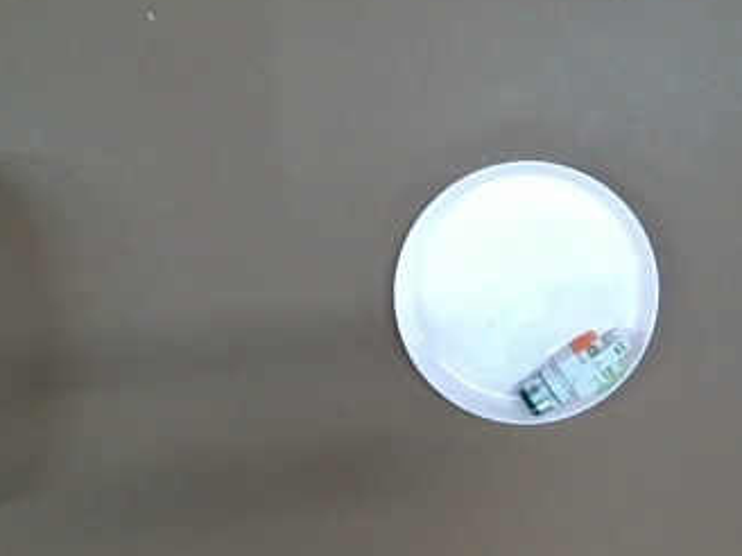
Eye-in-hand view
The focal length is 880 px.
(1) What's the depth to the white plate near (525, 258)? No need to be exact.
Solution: Its depth is about 618 mm.
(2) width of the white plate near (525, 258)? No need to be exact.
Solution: 183 mm or so.
